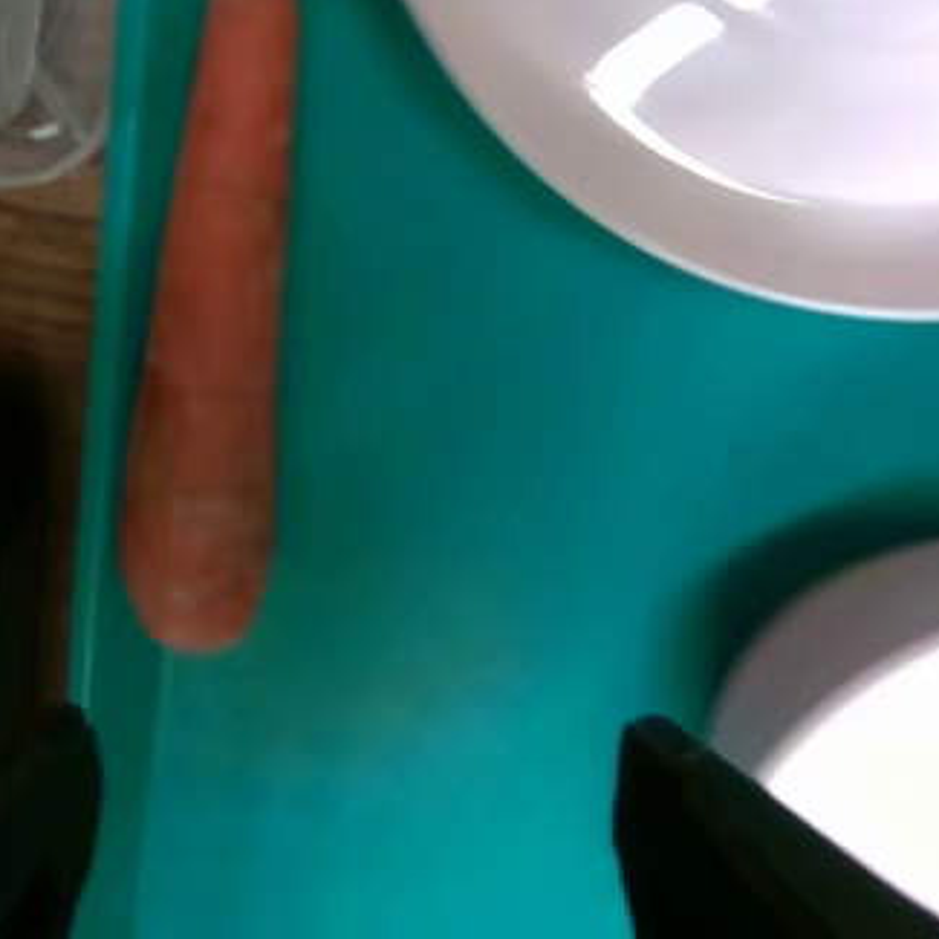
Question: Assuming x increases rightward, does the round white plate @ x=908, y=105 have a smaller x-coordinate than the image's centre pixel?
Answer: no

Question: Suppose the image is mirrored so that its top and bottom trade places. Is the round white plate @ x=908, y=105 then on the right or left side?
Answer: right

